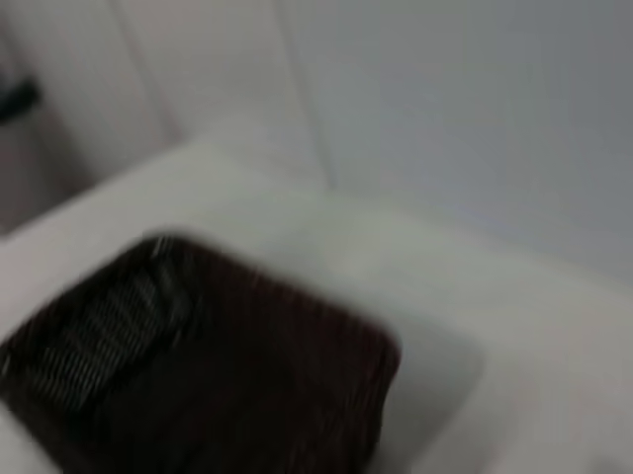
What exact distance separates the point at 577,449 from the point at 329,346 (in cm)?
19.2

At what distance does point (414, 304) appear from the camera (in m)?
0.568

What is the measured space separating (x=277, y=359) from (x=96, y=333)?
0.165 meters

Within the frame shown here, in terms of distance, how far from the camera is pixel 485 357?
506 millimetres

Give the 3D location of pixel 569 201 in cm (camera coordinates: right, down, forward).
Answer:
(20.7, -3.1, 50.7)

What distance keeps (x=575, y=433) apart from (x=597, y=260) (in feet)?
0.512

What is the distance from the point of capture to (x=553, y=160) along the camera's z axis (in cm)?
49.5

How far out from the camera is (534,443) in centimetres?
44.0

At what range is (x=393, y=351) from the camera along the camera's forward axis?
0.425 meters

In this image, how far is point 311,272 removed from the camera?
2.084 ft

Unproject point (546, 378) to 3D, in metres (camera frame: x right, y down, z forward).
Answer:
(0.176, 0.111, 0.477)

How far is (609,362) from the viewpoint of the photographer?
472 mm

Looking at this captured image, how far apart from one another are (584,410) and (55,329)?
17.08 inches

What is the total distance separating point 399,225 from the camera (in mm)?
658

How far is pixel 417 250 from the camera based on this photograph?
622 millimetres

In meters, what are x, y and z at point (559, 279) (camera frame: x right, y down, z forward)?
(0.214, 0.038, 0.546)

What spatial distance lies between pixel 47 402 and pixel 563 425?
421mm

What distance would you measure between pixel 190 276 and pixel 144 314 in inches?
2.16
